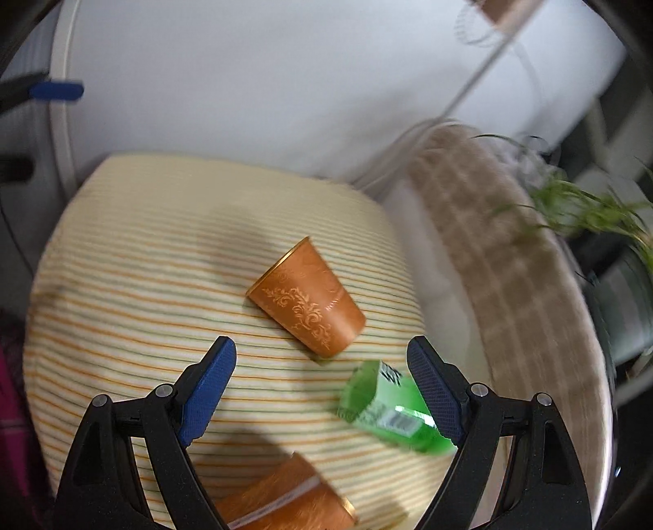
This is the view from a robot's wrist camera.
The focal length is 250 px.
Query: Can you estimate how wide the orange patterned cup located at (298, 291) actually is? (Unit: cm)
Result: approximately 5.7 cm
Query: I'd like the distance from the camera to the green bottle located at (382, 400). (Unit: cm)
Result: approximately 16.4 cm
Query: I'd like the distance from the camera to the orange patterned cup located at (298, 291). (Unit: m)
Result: approximately 0.184 m
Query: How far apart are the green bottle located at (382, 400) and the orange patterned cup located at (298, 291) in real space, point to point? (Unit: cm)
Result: approximately 10.3 cm
